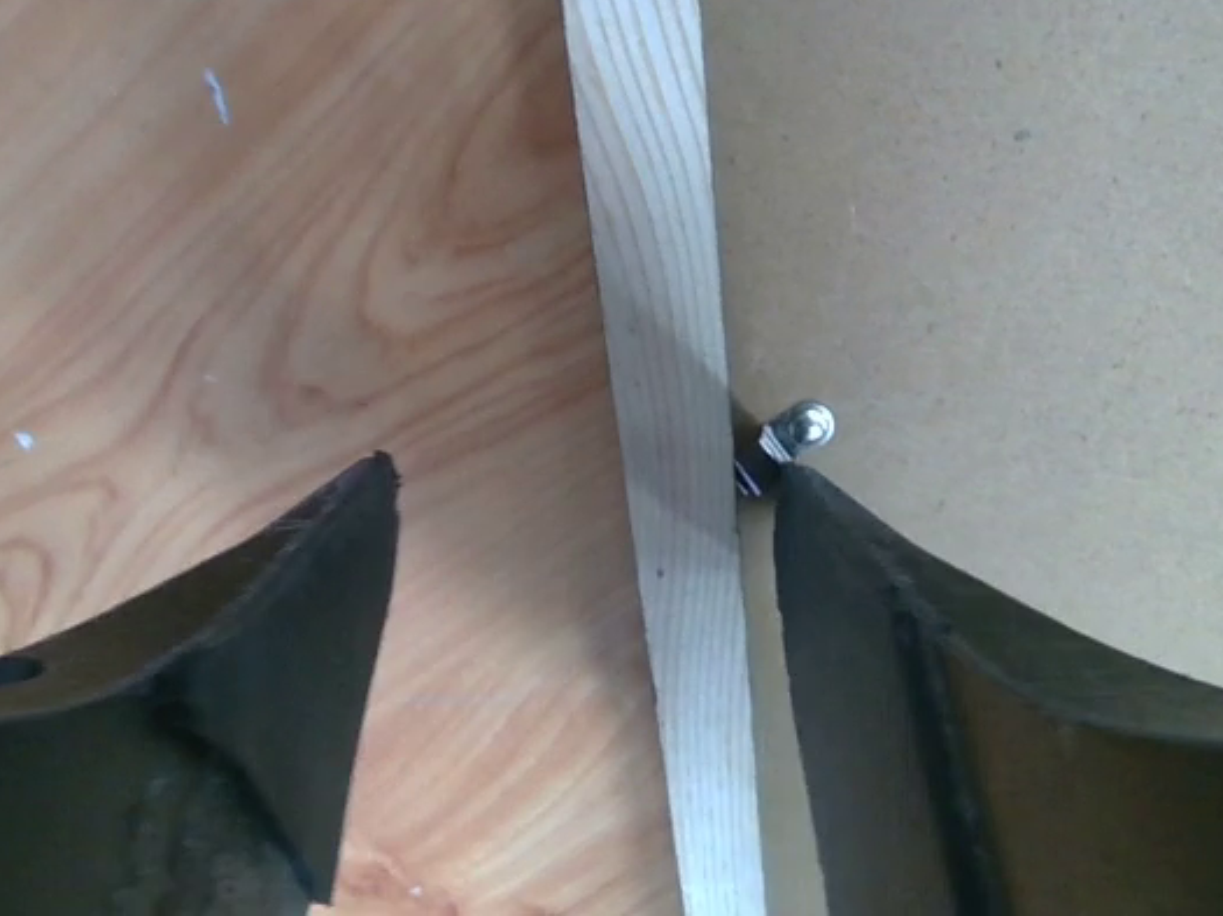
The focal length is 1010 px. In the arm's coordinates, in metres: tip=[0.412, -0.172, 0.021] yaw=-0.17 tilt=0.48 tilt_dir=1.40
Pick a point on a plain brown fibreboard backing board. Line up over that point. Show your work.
Plain brown fibreboard backing board: pixel (1130, 43)
Where the gripper would land: (581, 449)
Offset right in the picture: about 0.071 m
Offset up in the picture: about 0.064 m
Picture right, in the arm's axes = (cos(yaw), sin(yaw)) = (cos(-0.17), sin(-0.17)) = (0.986, -0.169)
Picture up, in the arm's axes = (-sin(yaw), cos(yaw)) = (0.169, 0.986)
Move = offset right * picture right + offset up * picture up = 0.071 * (0.986, -0.169) + 0.064 * (0.169, 0.986) = (0.081, 0.051) m
Goal = tip + move = (0.412, -0.172) + (0.081, 0.051) = (0.493, -0.121) m
Length of the move = sqrt(0.081^2 + 0.051^2) = 0.096 m
Lined up to begin with (within 0.02 m)? 0.096 >= 0.02, so no
